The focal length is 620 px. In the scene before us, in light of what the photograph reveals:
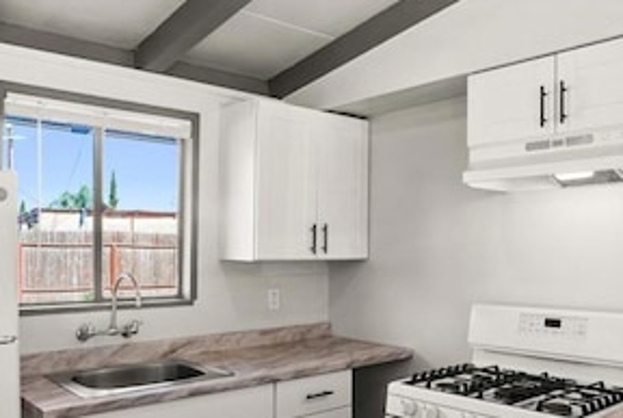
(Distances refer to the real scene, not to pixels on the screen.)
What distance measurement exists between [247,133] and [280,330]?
114 centimetres

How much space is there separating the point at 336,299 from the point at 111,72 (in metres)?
1.81

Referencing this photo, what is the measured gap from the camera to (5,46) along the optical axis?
104 inches

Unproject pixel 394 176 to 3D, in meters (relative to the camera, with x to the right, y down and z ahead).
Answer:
(0.46, -0.18, 3.50)

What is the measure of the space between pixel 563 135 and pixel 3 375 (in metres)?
2.14

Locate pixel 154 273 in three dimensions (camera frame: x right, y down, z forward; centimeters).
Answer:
(-81, 34, 314)

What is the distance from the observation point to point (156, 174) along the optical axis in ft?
10.5

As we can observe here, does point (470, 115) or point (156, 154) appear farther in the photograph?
point (156, 154)

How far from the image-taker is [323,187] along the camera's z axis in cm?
339

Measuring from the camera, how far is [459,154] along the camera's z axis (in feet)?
10.4

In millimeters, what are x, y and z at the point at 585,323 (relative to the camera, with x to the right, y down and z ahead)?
(1124, 477, 2567)

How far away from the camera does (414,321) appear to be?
10.9ft

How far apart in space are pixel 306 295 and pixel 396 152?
989 millimetres

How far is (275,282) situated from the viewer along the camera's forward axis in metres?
3.53

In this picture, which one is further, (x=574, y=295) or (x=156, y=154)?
(x=156, y=154)

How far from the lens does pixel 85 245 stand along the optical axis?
2.94 meters

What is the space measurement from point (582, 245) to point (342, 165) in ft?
4.35

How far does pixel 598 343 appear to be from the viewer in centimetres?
251

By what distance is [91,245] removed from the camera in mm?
2953

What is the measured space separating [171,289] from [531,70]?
1990 millimetres

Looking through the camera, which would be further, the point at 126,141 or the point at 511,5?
the point at 126,141
